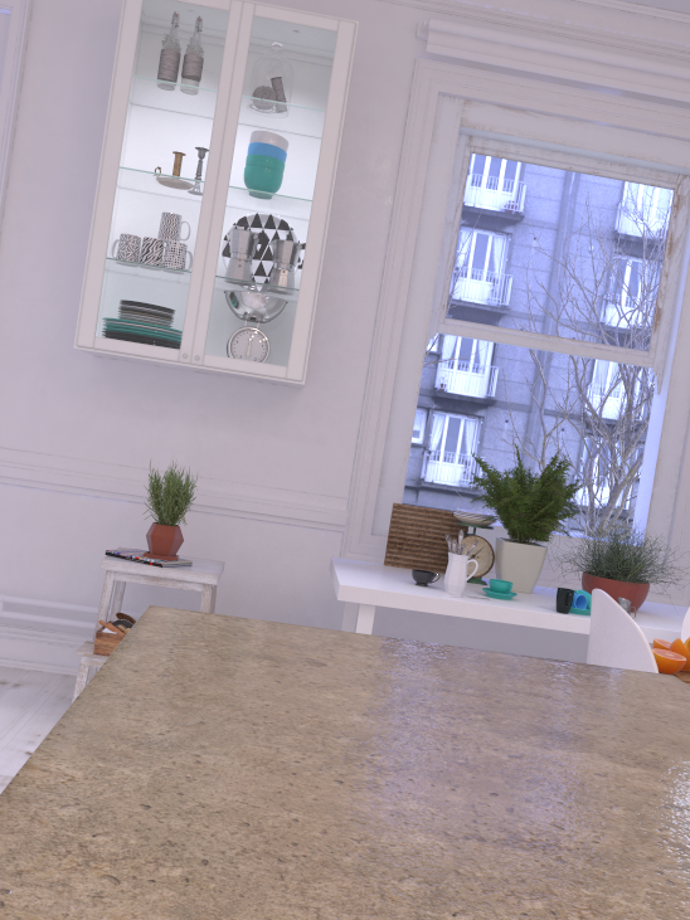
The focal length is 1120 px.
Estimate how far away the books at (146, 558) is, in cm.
394.7
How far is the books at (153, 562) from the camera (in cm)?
394.8
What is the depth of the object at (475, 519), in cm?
411.0
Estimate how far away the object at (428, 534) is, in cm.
419.4
